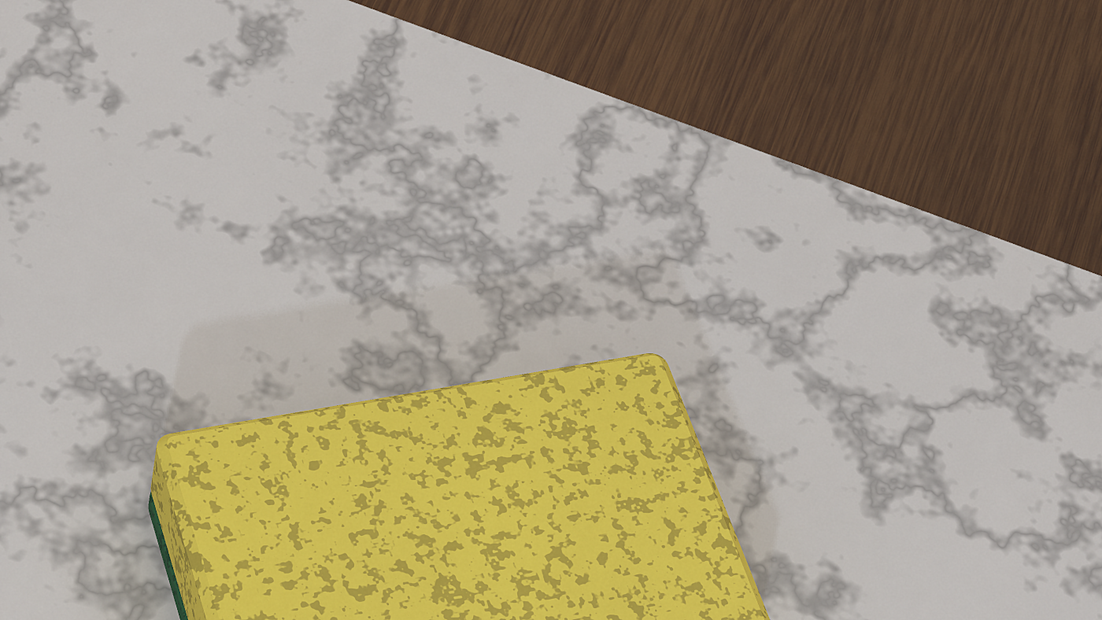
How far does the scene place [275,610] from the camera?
0.647 m

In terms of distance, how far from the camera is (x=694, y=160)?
30.17 inches

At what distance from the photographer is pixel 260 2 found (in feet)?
2.532

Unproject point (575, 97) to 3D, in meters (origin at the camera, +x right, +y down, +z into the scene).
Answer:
(0.006, -0.050, 0.771)

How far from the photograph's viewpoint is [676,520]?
67.5cm

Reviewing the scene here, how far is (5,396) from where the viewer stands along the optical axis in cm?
69.5

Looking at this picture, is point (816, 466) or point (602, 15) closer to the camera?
point (816, 466)

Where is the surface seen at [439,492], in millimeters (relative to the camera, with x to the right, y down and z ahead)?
(-23, 37, 669)

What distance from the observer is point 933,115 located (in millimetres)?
1801

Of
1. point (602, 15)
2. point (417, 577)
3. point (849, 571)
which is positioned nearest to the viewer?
point (417, 577)

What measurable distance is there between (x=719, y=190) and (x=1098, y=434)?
0.103 m

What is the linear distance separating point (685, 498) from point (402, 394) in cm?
6.2

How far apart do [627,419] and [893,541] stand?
6.9 centimetres

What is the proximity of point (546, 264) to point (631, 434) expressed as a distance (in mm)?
68

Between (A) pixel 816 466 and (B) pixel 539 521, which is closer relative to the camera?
(B) pixel 539 521

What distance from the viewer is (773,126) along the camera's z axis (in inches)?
69.94

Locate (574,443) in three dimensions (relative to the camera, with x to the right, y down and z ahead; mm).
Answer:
(5, 28, 682)

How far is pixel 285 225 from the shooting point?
2.411 ft

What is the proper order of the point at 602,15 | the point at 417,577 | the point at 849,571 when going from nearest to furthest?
the point at 417,577 < the point at 849,571 < the point at 602,15

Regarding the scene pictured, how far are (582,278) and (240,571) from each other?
0.127 metres

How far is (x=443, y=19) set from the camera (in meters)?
1.781

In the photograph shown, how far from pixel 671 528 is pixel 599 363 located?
0.140 ft

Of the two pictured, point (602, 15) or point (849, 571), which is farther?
point (602, 15)
